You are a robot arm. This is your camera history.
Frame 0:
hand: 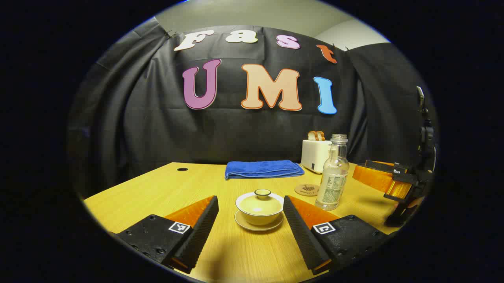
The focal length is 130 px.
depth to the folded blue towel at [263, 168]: 55.9 centimetres.
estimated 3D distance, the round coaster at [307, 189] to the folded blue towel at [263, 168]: 25.7 centimetres.
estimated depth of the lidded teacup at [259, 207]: 17.4 centimetres.
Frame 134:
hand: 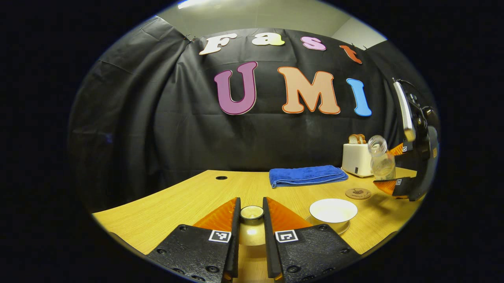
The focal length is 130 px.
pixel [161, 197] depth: 26.2 centimetres.
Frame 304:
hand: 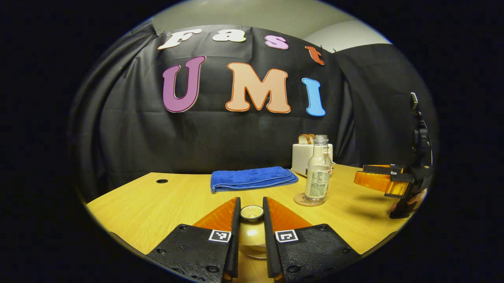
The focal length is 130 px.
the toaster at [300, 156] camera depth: 53.3 centimetres.
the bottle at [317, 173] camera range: 24.8 centimetres.
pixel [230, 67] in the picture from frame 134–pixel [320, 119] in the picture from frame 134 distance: 62.5 centimetres.
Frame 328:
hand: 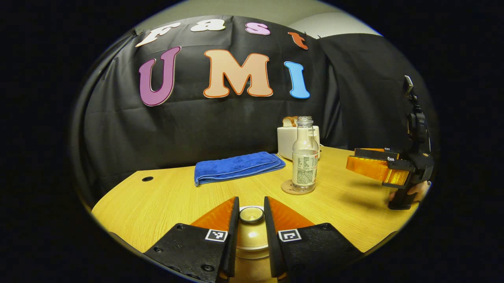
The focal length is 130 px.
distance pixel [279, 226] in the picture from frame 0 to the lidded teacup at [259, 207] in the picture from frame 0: 7.1 centimetres.
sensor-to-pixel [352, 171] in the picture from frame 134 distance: 42.5 centimetres.
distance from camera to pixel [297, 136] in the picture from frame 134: 61.3 centimetres.
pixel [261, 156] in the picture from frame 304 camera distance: 63.4 centimetres.
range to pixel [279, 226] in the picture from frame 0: 18.2 centimetres.
